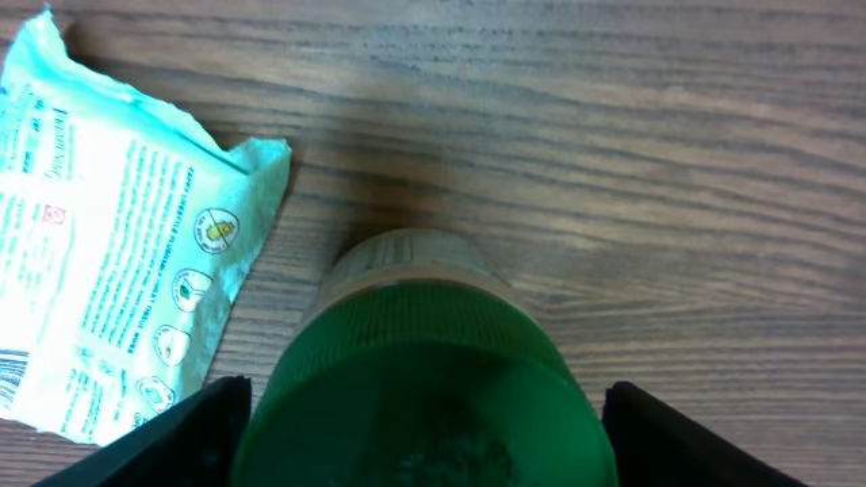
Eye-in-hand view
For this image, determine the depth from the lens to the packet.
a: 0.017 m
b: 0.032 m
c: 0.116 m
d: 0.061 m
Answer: c
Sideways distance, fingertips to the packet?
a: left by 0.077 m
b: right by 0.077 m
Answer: a
